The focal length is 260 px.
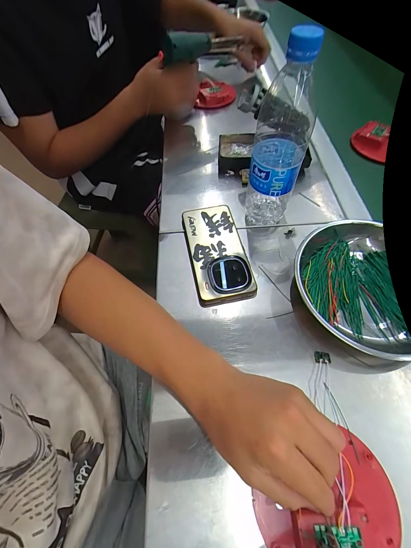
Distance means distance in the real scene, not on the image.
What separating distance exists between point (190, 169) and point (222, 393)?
1.955 feet

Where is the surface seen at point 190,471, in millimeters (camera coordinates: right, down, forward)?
(-31, 391, 507)

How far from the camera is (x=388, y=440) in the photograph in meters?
0.26

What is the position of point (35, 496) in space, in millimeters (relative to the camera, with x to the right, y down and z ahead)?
(-154, 201, 232)

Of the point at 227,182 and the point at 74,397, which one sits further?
the point at 227,182

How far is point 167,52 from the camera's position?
462mm

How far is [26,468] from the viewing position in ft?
0.70

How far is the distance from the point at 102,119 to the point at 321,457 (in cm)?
71.3

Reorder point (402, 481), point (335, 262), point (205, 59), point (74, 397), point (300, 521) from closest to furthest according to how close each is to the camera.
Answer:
point (300, 521)
point (402, 481)
point (74, 397)
point (335, 262)
point (205, 59)

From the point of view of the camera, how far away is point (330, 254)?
1.185 feet

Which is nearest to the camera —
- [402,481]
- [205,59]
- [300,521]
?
[300,521]

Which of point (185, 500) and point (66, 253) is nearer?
point (66, 253)

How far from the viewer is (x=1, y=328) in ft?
0.80

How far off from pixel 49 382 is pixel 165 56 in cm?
57.6

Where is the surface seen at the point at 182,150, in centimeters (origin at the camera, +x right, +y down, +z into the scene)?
(-5.7, -30.7, 63.5)

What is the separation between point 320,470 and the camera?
19.7 centimetres

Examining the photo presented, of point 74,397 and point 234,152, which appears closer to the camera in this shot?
point 74,397

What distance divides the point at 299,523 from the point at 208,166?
2.256ft

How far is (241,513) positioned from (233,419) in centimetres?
39.1

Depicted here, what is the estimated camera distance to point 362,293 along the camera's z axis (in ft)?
1.11

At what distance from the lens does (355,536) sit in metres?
0.20

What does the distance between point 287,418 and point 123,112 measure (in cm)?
68.2

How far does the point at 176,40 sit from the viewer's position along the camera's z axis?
18.65 inches
